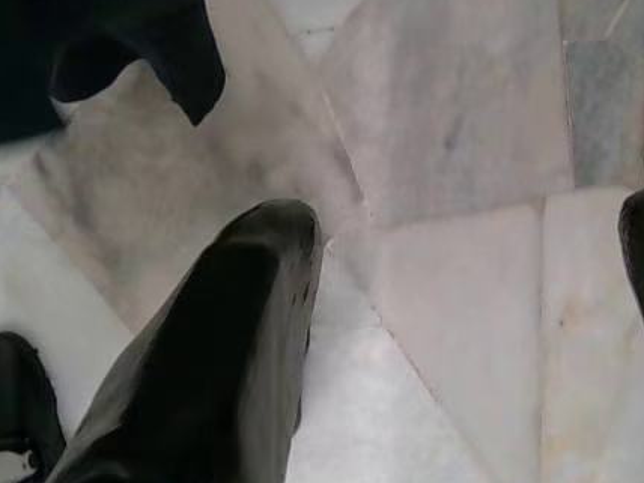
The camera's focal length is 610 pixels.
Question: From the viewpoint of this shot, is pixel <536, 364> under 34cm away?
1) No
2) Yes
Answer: 1

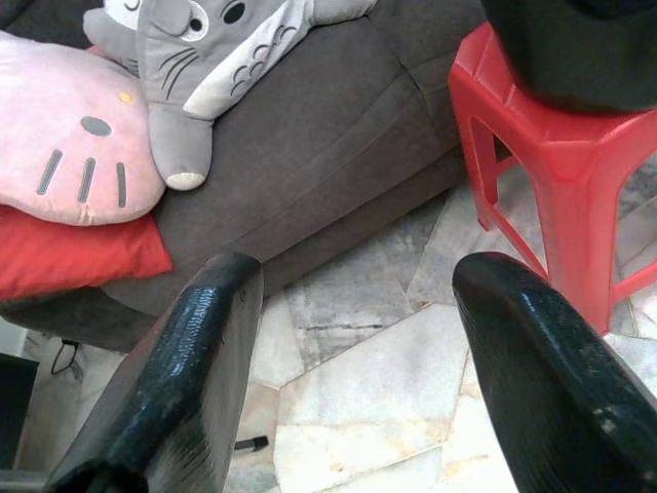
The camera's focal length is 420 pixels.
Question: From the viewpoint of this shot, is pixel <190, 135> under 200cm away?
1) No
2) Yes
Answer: 2

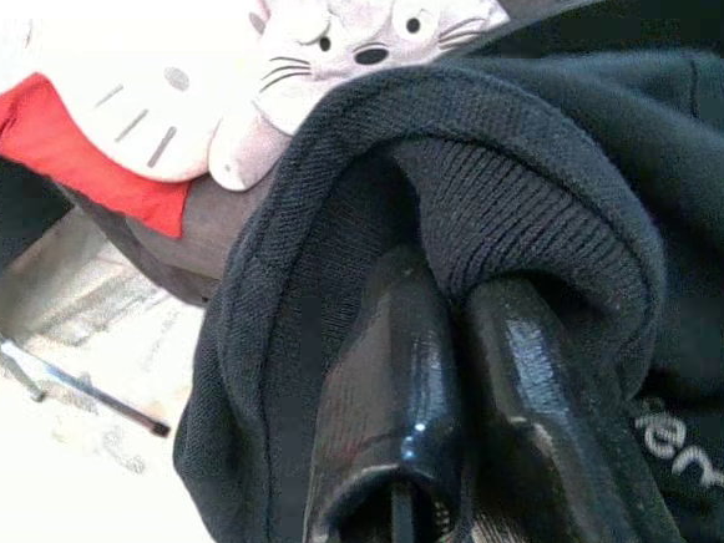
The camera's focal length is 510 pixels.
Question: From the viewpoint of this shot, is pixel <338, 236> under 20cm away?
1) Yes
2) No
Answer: 1

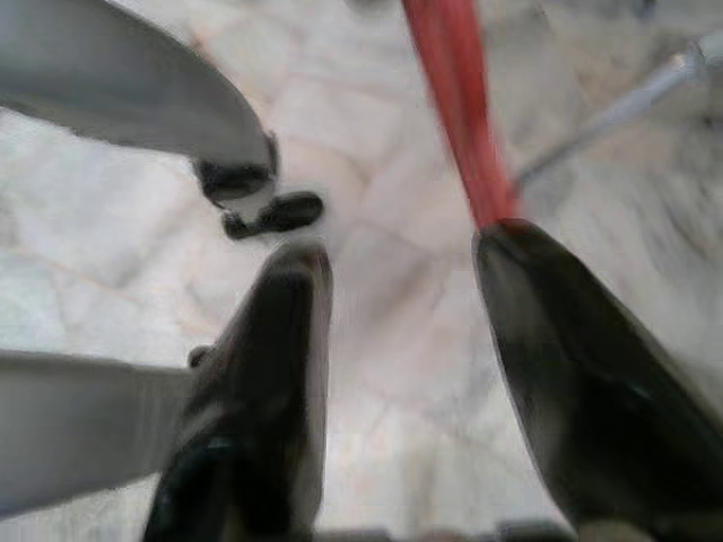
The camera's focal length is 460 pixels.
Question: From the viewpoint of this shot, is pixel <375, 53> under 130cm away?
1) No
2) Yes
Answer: 2

